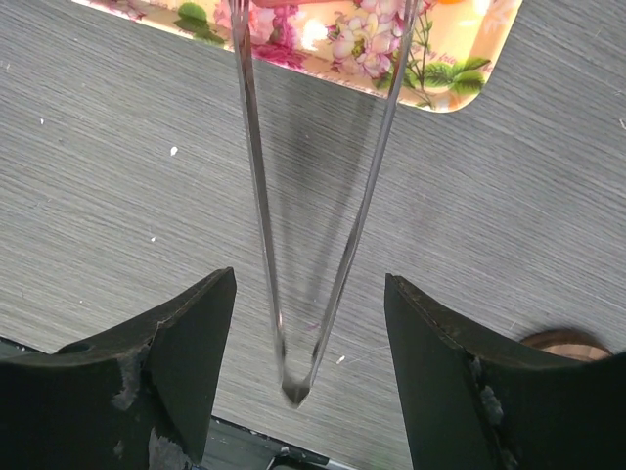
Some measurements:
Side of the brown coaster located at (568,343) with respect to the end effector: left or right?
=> right
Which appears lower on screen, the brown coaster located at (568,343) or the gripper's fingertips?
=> the brown coaster located at (568,343)
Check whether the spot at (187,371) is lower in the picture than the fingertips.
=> yep
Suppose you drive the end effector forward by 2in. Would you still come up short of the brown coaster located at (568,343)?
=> nope
